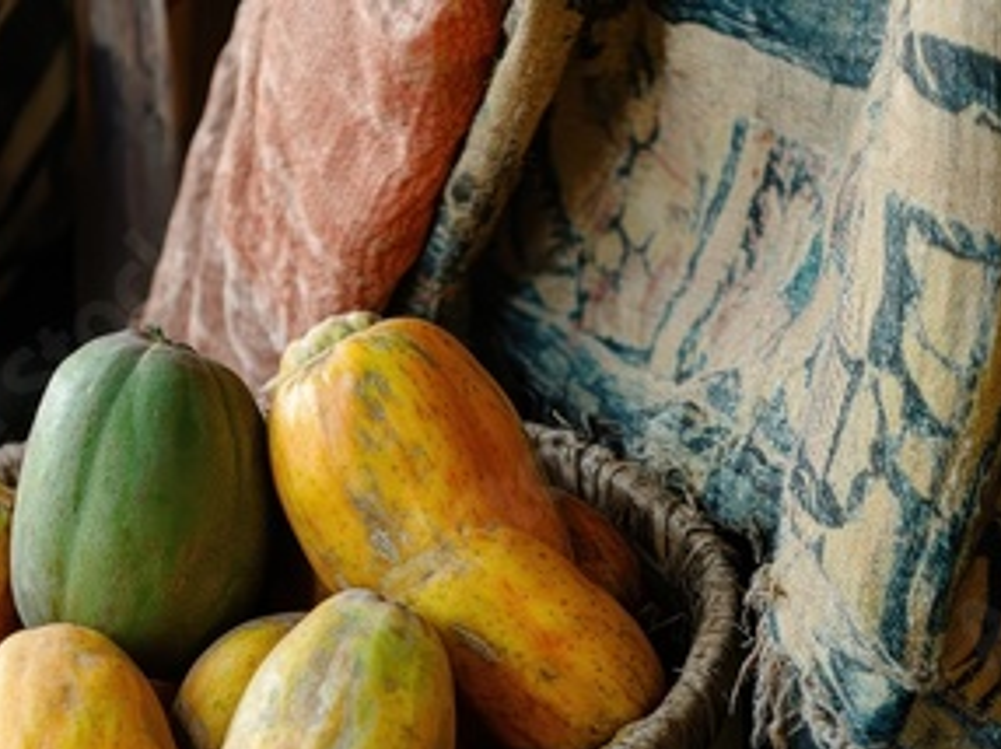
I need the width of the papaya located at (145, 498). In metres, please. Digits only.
0.12

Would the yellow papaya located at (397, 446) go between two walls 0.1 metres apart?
No.

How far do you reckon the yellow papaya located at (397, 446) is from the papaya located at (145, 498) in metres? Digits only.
0.12

